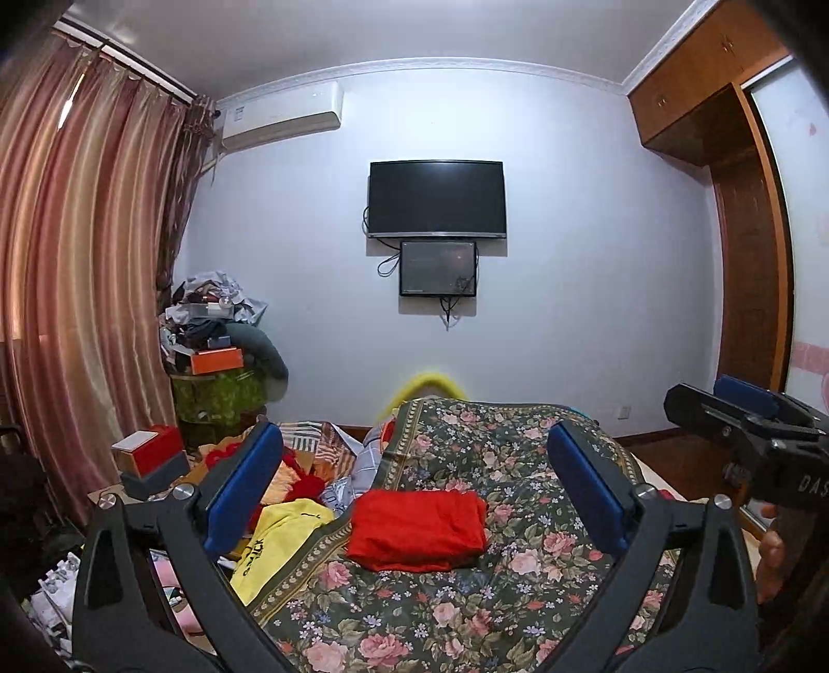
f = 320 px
**If your gaze crosses the photo side to side and lands on the dark TV earlier than the air conditioner, which edge is it heading toward, left or right?**
left

**Panning a tight window horizontally from the air conditioner toward the dark TV: is that a pan to the right or left?**
right

**Was the camera aimed too far left to have the yellow garment @ 280,539 centred?**
no

**Suppose a half-photo thumbnail must exclude the part of the yellow garment @ 280,539. Which half, left or right, should it show?**
right

